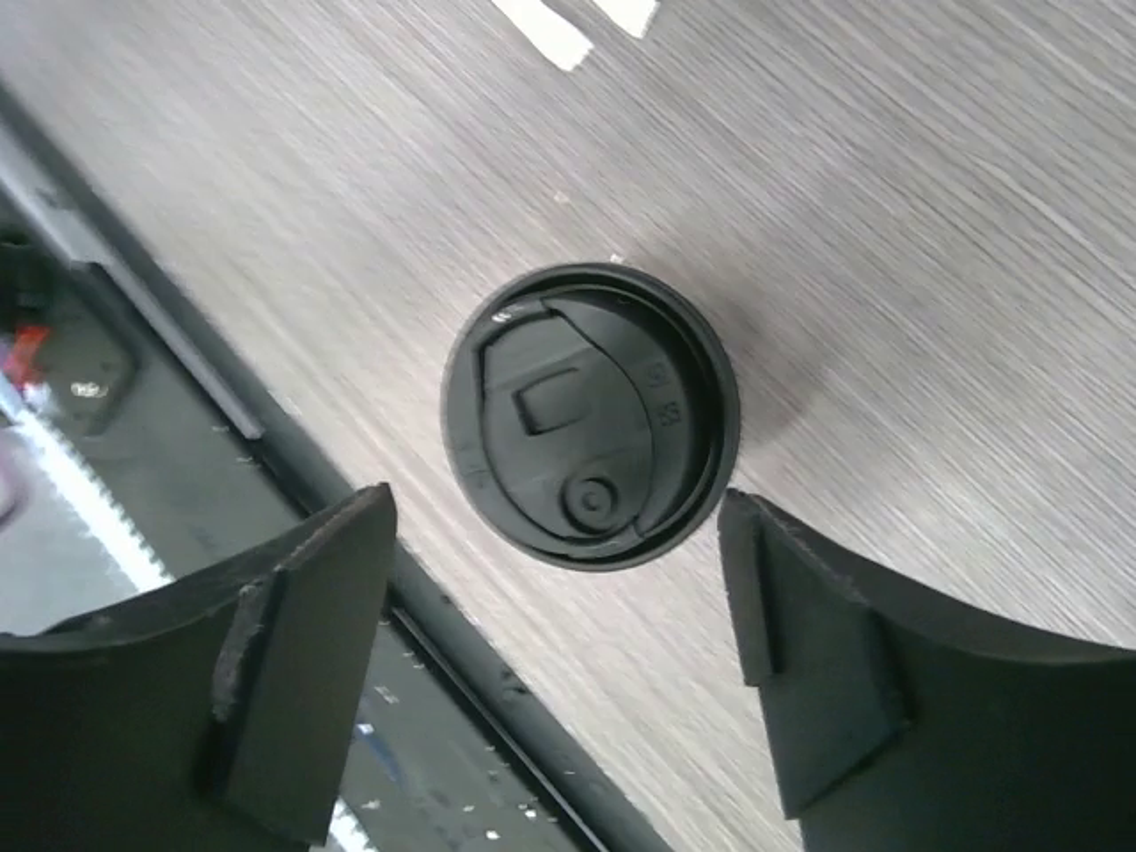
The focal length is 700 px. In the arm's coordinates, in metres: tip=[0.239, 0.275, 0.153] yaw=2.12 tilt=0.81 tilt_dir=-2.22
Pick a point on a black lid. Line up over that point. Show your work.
Black lid: pixel (593, 412)
Spot straight below the gripper: (611, 475)
Offset right in the image ≈ -0.005 m
Offset up in the image ≈ 0.016 m
Image right, in the arm's axes = (cos(yaw), sin(yaw)) = (cos(2.12), sin(2.12)) = (-0.522, 0.853)
Image up, in the arm's axes = (-sin(yaw), cos(yaw)) = (-0.853, -0.522)
Move = offset right × image right + offset up × image up = -0.005 × (-0.522, 0.853) + 0.016 × (-0.853, -0.522) = (-0.011, -0.013) m
Target = tip + move = (0.239, 0.275) + (-0.011, -0.013) = (0.228, 0.262) m
Distance to move = √((-0.011)² + (-0.013)²) = 0.017 m
Lined up before moving (within 0.02 m)? 0.017 < 0.02, so yes
